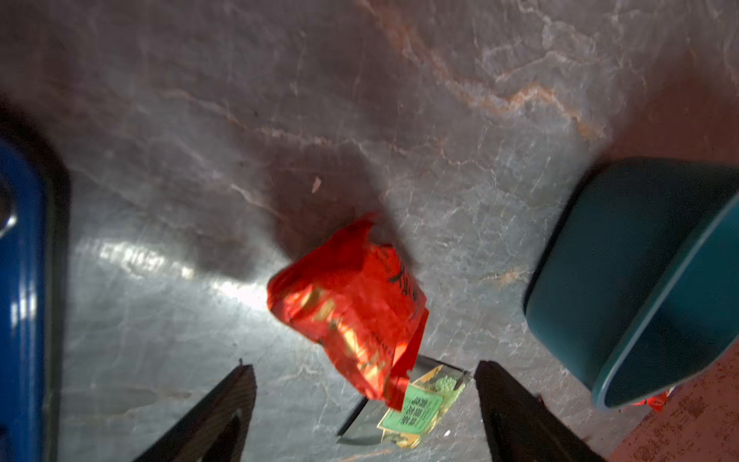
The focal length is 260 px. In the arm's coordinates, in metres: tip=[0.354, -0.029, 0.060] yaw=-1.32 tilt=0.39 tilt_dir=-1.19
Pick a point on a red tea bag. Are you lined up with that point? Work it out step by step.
Red tea bag: at (351, 304)
Going straight down, the gripper lands at: (361, 363)
Error right in the image ~ -0.001 m
Error up in the image ~ 0.024 m
Image right, in the arm's axes = (cos(yaw), sin(yaw)) = (cos(-1.32), sin(-1.32)) = (0.248, -0.969)
Image up, in the arm's axes = (-sin(yaw), cos(yaw)) = (0.969, 0.248)
Move = error right * image right + error up * image up = -0.001 * (0.248, -0.969) + 0.024 * (0.969, 0.248) = (0.023, 0.007) m
Goal = tip + move = (0.354, -0.029) + (0.023, 0.007) = (0.377, -0.022) m
Distance to move = sqrt(0.023**2 + 0.007**2) = 0.024 m
Lined up (within 0.02 m)? 0.024 >= 0.02, so no
